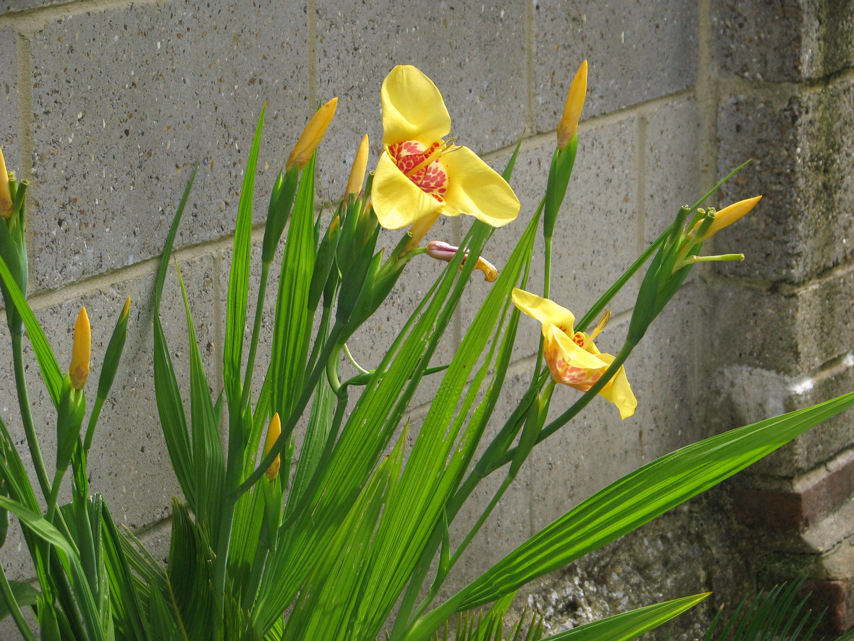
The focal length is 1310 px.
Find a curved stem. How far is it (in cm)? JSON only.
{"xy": [27, 414], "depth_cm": 93.8}
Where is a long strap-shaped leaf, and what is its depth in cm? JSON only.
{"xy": [169, 380], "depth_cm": 123.0}
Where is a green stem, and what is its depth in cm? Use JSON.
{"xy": [295, 412], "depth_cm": 94.2}
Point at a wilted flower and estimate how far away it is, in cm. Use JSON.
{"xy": [575, 351], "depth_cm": 99.3}
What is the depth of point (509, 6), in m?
1.668
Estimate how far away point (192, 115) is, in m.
1.318
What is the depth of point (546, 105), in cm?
176.3
